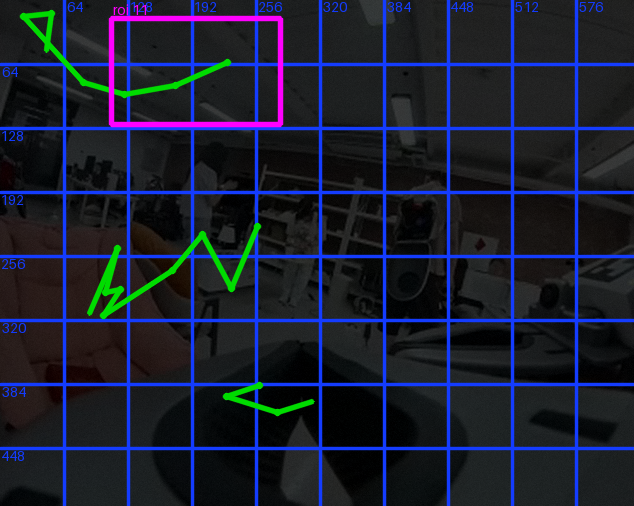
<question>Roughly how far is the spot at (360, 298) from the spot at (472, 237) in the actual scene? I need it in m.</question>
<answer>Around 1.89 m</answer>
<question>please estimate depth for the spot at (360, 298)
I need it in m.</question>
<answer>Around 3.84 m</answer>
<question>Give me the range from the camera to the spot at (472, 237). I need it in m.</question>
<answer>Around 3.51 m</answer>
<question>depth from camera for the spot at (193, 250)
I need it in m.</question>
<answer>Around 2.19 m</answer>
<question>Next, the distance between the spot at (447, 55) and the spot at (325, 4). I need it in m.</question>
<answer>Around 1.20 m</answer>
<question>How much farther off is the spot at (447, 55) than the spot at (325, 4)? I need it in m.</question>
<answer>Around 0.28 m</answer>
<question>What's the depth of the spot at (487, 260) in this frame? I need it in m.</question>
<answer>Around 3.35 m</answer>
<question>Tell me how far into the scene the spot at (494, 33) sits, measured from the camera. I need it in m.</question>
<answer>Around 1.38 m</answer>
